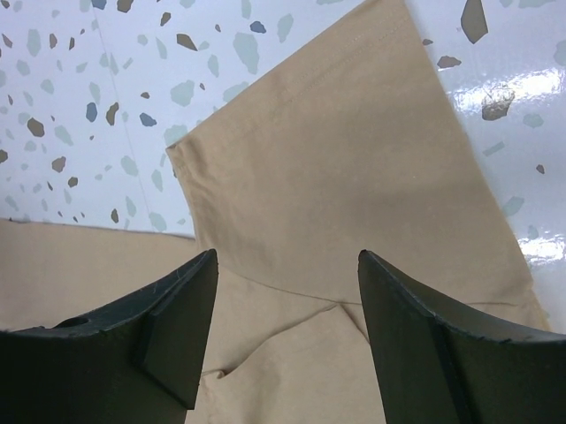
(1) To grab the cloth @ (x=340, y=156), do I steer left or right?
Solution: Right.
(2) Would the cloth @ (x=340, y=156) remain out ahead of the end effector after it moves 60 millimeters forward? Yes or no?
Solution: Yes.
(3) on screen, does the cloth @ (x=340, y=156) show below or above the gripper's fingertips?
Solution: Above.
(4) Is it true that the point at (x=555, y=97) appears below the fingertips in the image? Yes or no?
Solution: No.
